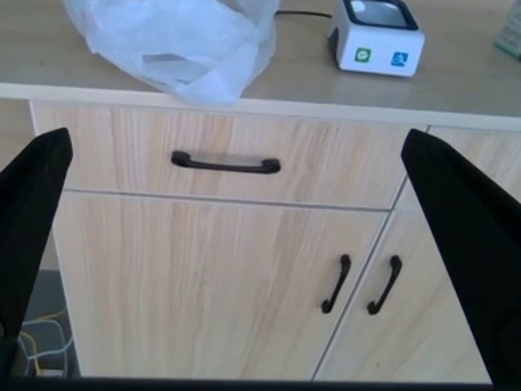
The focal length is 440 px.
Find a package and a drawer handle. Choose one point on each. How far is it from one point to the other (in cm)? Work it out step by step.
Package: pixel (204, 31), depth ≈ 43.0 cm
Drawer handle: pixel (180, 158), depth ≈ 51.6 cm
Offset in the image plane ≈ 12.8 cm
Depth offset = 51.6 - 43.0 = 8.6 cm
Distance = √(offset in the image plane² + depth offset²) = √(12.8² + 8.6²) = 15.4 cm
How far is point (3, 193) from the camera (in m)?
0.098
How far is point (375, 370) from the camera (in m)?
0.829
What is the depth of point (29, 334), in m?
1.225
